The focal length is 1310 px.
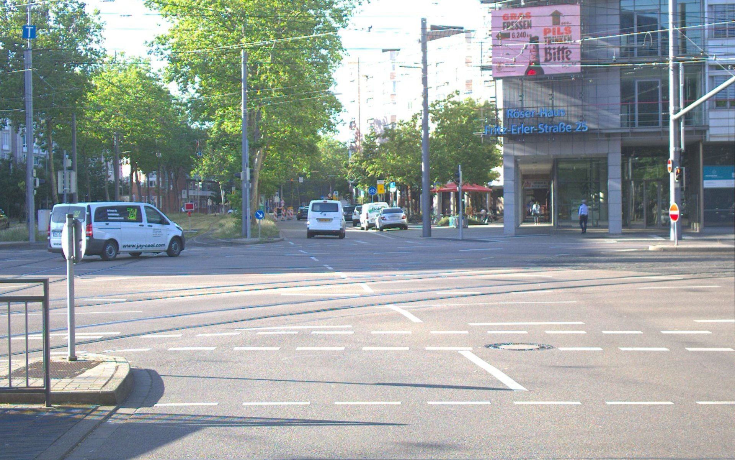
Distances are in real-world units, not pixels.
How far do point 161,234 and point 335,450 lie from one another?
35216 millimetres

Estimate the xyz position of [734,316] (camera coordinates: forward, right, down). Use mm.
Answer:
(18056, 5079, 1242)

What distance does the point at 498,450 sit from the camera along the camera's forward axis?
8.32 m

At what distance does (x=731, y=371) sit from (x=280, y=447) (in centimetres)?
566

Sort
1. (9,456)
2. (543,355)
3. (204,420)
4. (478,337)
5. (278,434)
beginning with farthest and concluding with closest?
(478,337) → (543,355) → (204,420) → (278,434) → (9,456)

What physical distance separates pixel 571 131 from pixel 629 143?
2.88 metres

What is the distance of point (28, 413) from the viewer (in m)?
9.80

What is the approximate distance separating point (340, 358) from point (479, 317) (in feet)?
16.7

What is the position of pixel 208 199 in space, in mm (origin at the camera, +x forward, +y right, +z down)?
(79570, -9511, -1586)

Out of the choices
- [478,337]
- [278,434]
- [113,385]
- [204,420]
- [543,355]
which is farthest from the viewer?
[478,337]

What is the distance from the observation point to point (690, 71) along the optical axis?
58.0 meters

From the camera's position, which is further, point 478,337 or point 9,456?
point 478,337

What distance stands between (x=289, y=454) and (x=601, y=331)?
28.9ft

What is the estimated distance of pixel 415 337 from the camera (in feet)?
51.0

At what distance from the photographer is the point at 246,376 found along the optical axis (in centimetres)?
1205

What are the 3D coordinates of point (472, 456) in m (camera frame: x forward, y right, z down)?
(8.20, 0.67, 1.43)

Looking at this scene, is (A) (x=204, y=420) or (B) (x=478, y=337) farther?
(B) (x=478, y=337)

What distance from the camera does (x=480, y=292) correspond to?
77.1 ft

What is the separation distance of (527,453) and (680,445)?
107cm

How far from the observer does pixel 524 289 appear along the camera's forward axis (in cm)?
2409

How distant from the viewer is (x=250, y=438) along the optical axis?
879 centimetres

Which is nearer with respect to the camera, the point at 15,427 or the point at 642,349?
the point at 15,427

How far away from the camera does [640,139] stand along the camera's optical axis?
206ft
